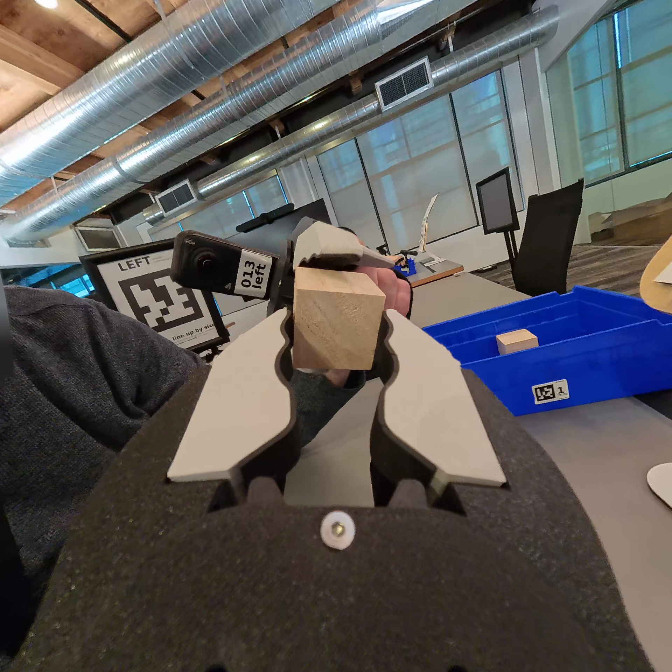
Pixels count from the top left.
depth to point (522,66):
3.94 m
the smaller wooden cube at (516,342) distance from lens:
0.49 m
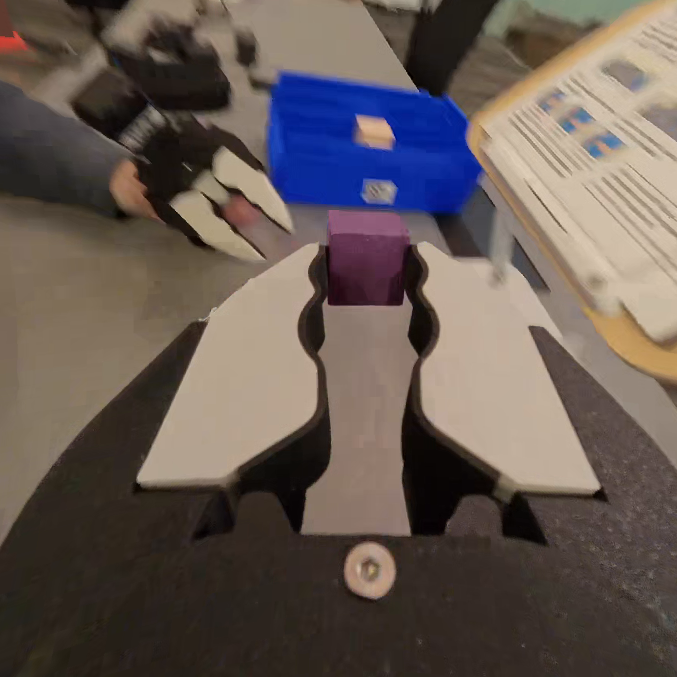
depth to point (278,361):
0.08 m
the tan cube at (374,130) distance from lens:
0.62 m
